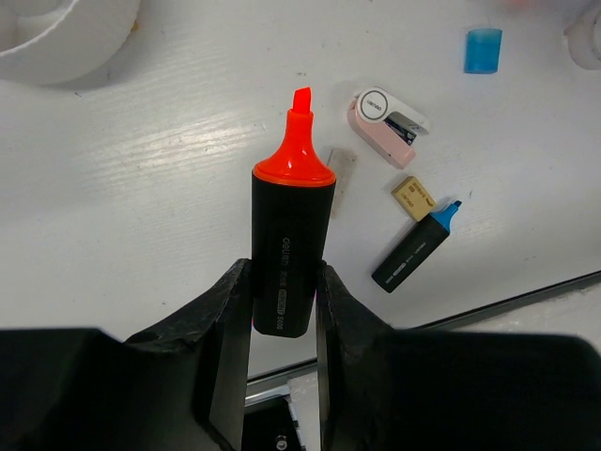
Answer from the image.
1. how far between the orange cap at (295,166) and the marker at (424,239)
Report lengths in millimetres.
223 mm
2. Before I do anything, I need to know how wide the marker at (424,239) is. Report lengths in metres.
0.026 m
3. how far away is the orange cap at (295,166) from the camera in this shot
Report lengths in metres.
0.117 m
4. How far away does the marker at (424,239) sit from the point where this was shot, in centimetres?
31.1 cm
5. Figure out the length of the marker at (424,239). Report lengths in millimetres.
98 mm
